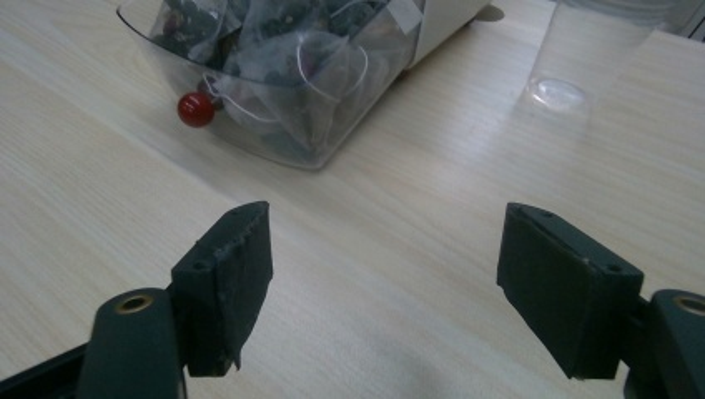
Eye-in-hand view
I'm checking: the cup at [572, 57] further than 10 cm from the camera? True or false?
true
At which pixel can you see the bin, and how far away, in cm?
[275, 75], 16.6 cm
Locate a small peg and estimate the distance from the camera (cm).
I can't spot any small peg.
